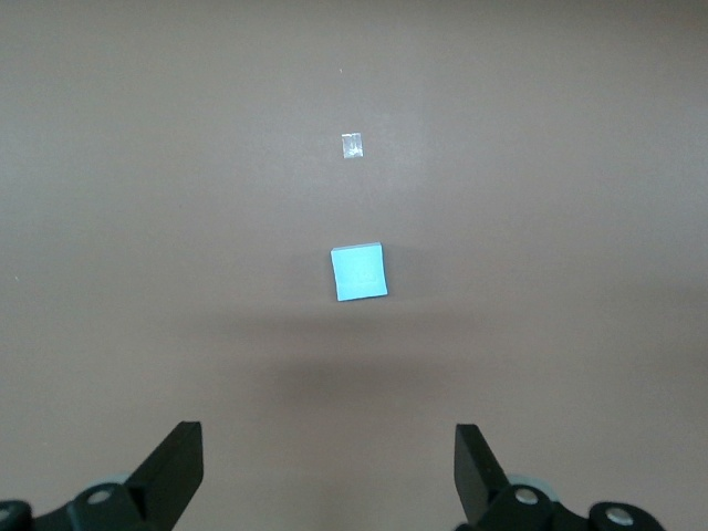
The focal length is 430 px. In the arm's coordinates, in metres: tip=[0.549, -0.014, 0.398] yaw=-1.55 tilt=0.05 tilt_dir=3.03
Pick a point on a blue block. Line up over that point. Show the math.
Blue block: pixel (360, 279)
Where the gripper would land: (350, 282)
Offset right in the picture ≈ 0.011 m
Offset up in the picture ≈ 0.003 m
Picture right, in the arm's axes = (cos(yaw), sin(yaw)) = (cos(-1.55), sin(-1.55)) = (0.021, -1.000)
Picture up, in the arm's axes = (-sin(yaw), cos(yaw)) = (1.000, 0.021)
Move = offset right · picture right + offset up · picture up = 0.011 · (0.021, -1.000) + 0.003 · (1.000, 0.021) = (0.003, -0.011) m
Target = tip + move = (0.549, -0.014) + (0.003, -0.011) = (0.552, -0.025) m
Length of the move = √(0.003² + (-0.011)²) = 0.011 m
Lined up before moving (within 0.02 m)? 0.011 < 0.02, so yes
